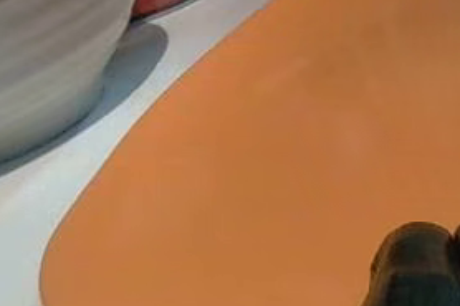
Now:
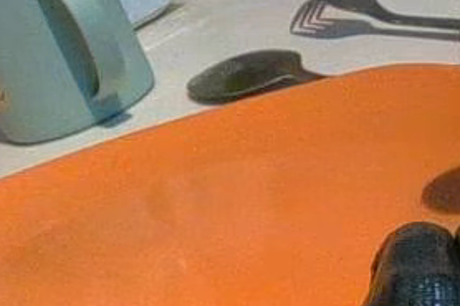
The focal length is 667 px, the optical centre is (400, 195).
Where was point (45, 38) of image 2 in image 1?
out of view
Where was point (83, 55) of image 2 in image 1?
out of view
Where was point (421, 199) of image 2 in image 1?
out of view
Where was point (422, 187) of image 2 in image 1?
out of view
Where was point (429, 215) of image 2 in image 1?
out of view
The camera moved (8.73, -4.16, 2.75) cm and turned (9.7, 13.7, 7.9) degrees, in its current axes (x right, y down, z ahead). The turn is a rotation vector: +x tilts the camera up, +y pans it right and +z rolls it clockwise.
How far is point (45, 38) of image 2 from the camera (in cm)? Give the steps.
Same point in image 1: out of view, so can't triangulate
Depth by eye ≈ 29.7 cm
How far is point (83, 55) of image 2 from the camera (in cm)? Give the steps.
Same point in image 1: out of view, so can't triangulate
Depth by eye ≈ 30.7 cm
